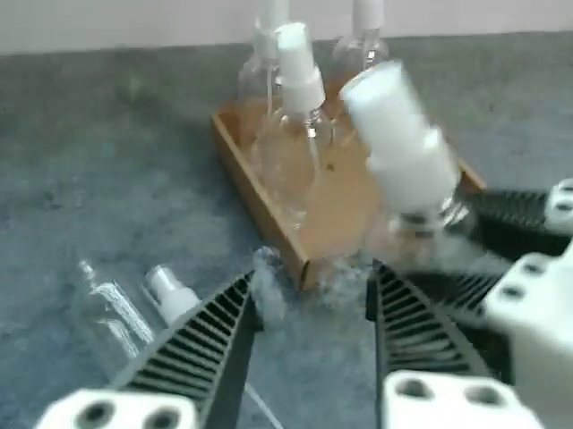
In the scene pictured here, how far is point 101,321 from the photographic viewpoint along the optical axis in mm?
245

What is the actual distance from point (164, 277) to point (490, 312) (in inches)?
7.73

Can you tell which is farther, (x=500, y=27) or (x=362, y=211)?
(x=500, y=27)

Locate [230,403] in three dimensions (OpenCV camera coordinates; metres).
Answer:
(-0.013, 0.044, 0.094)

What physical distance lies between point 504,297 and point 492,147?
0.980ft

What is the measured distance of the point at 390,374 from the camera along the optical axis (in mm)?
81

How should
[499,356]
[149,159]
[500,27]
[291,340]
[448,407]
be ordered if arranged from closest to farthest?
[448,407], [499,356], [291,340], [149,159], [500,27]

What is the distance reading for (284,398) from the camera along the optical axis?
0.228m

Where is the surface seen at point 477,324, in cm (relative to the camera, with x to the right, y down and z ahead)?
(4.5, 2.6, 9.6)

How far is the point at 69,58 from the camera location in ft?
1.249

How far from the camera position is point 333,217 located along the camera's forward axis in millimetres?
297

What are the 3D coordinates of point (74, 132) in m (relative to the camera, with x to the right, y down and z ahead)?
(-0.171, -0.066, 0.328)

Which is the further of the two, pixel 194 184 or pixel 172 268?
pixel 194 184

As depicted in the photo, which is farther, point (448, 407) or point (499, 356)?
point (499, 356)

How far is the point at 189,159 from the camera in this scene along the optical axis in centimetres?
32.1

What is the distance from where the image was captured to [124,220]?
0.285 metres

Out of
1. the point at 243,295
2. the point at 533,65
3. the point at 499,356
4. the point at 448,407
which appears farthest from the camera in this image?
the point at 533,65

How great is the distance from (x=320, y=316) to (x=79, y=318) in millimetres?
147

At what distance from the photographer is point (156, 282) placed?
246mm

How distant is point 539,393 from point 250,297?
7.4 centimetres

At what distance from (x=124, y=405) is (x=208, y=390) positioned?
0.053 feet

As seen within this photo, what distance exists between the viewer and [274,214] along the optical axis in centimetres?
25.0

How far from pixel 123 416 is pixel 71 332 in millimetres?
198
